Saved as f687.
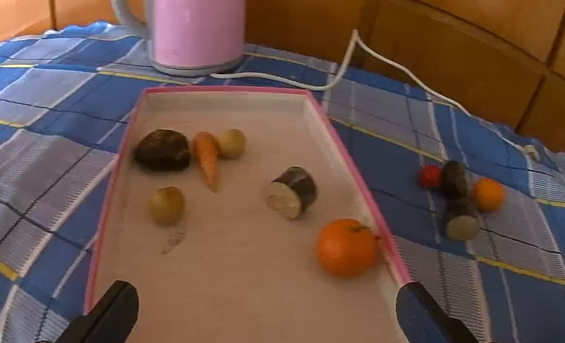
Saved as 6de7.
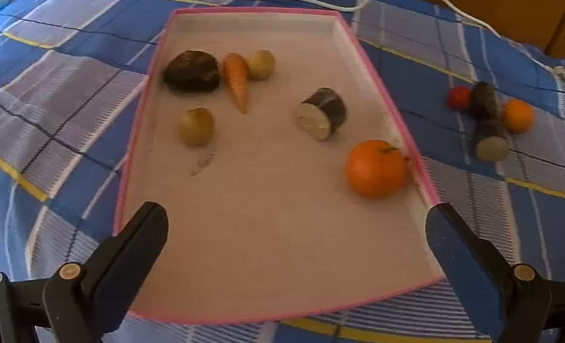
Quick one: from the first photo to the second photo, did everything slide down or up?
up

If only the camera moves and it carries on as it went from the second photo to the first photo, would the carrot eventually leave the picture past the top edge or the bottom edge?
the bottom edge

